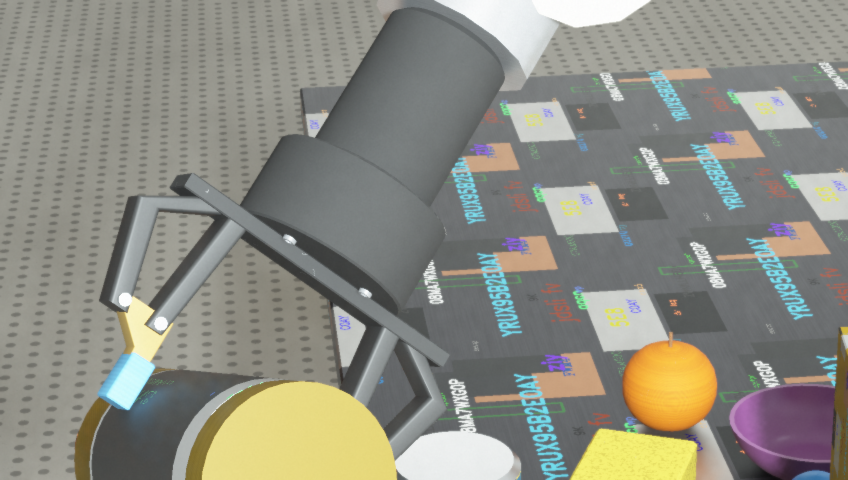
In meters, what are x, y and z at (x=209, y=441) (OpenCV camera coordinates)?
(-0.064, 0.061, 0.667)

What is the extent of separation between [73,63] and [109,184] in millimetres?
700

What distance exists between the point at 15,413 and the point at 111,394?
2403 millimetres

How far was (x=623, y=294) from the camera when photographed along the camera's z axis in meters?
1.684

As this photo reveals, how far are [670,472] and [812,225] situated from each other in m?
0.500

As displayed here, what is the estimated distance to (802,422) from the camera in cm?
146.3

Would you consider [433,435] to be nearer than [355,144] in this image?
No

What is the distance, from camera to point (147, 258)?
3591mm

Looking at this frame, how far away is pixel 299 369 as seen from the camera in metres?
3.206

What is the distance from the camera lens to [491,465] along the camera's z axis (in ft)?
3.982

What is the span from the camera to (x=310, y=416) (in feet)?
2.224

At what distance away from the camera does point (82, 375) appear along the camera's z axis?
3201mm

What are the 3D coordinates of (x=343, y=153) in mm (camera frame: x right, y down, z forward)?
(-28, -30, 761)

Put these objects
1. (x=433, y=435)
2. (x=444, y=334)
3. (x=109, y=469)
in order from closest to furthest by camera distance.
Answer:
(x=109, y=469) → (x=433, y=435) → (x=444, y=334)

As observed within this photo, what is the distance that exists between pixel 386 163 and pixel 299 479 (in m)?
0.140

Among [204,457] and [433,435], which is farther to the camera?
[433,435]

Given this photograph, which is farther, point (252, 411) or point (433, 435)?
point (433, 435)

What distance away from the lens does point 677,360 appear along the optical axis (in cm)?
145.4

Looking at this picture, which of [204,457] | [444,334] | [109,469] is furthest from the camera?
[444,334]

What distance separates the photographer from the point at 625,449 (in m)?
1.384

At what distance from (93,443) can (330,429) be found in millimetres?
121

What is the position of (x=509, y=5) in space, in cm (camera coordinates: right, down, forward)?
(3.0, -8.3, 78.4)

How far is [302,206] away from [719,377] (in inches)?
33.12
